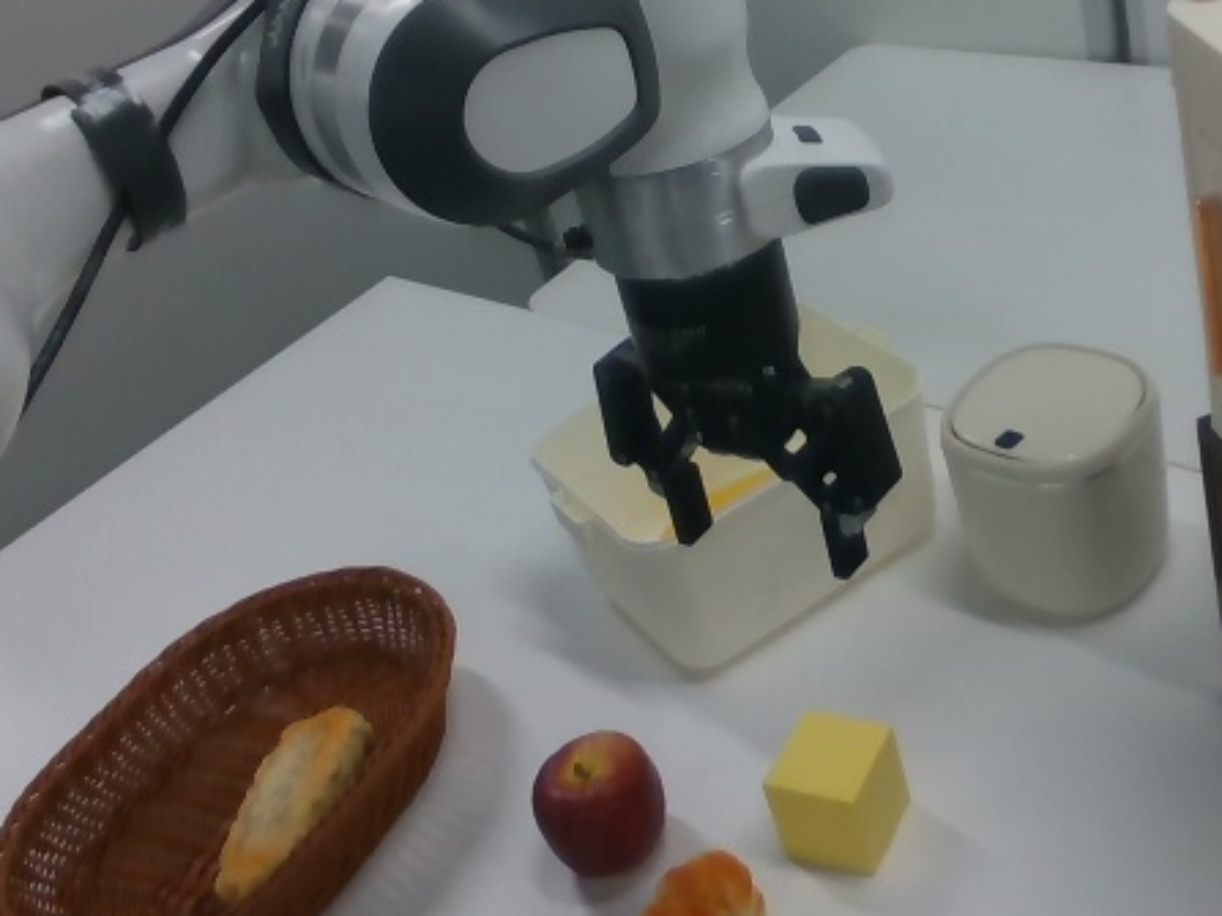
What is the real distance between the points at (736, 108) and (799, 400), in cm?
13.7
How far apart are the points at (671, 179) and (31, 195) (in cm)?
23.3
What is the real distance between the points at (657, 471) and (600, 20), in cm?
26.5
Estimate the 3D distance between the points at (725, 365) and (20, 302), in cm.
27.8
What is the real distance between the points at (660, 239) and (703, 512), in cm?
19.6
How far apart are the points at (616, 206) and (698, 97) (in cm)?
5.7
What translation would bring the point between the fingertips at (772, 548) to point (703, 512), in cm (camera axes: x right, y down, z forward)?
-3.4, -1.5, 2.4
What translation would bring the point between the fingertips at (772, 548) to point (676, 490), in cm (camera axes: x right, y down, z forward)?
-4.6, -2.7, 0.4
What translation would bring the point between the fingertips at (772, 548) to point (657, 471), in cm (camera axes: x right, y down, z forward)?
-5.5, -3.7, -0.3
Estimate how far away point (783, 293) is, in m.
0.718
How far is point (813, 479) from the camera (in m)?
0.738
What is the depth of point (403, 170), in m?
0.585
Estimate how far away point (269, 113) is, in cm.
64.5
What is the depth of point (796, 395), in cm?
72.8
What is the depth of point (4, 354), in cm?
51.3
